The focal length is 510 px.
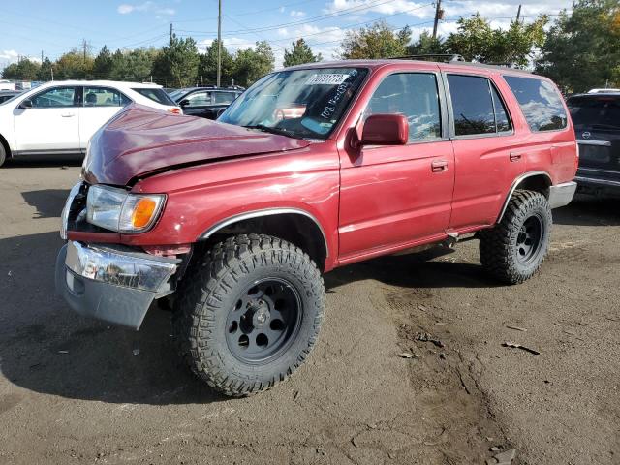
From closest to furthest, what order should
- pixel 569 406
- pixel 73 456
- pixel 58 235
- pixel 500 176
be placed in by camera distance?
pixel 73 456 → pixel 569 406 → pixel 500 176 → pixel 58 235

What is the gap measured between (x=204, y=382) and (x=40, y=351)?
1258 millimetres

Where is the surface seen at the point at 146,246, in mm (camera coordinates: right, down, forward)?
(-825, 71, 2594)

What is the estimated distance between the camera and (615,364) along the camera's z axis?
3.39 metres

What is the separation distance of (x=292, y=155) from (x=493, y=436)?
1.85m

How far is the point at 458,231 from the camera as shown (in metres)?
4.09

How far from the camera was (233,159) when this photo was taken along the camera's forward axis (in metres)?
2.80

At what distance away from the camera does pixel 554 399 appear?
297cm

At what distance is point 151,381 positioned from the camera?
3037 mm

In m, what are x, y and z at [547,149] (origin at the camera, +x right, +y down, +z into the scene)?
(2.13, -0.74, 4.59)

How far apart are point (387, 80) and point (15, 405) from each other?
2.98m

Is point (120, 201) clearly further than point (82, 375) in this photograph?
No

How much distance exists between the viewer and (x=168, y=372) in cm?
313

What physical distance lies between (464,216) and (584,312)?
133cm

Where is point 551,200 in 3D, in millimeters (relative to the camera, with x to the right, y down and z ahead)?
(2271, -305, 4820)

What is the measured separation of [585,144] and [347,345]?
5.85 meters

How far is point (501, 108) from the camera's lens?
431 cm

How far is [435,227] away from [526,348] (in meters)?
1.06

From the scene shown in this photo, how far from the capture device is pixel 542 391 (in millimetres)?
3047

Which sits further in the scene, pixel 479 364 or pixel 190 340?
pixel 479 364

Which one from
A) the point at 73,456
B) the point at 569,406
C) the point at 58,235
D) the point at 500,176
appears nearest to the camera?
the point at 73,456

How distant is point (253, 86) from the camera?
436 cm

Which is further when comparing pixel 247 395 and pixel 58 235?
pixel 58 235
